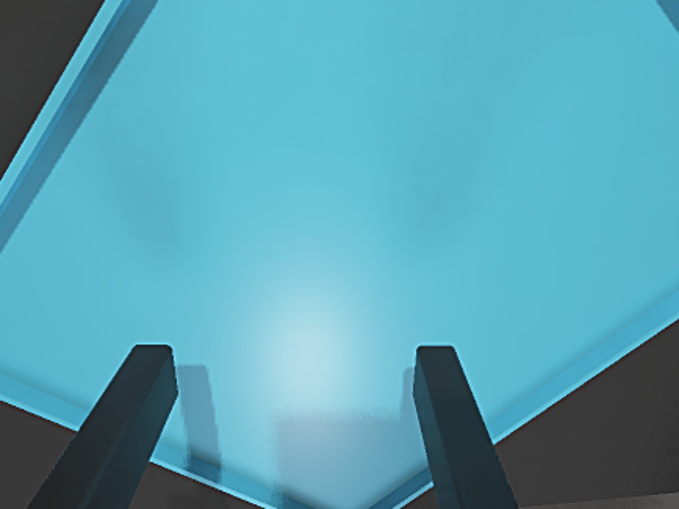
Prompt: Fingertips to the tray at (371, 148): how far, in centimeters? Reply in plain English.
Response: I'd put it at 7.0 centimetres.

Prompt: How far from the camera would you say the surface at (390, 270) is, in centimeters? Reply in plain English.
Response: Roughly 16.2 centimetres.

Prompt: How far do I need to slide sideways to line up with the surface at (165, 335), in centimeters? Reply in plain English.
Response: Approximately 4.9 centimetres left.

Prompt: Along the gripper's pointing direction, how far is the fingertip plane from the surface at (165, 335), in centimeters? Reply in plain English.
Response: About 3.0 centimetres along the axis.

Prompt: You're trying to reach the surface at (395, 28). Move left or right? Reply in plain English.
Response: Confirmed: right.

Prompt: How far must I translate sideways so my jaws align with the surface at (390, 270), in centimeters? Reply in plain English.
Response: Approximately 3.1 centimetres right.

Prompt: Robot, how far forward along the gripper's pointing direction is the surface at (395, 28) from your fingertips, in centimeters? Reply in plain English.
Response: Looks like 1.8 centimetres.

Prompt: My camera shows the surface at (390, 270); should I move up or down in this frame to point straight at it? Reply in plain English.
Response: The answer is up.

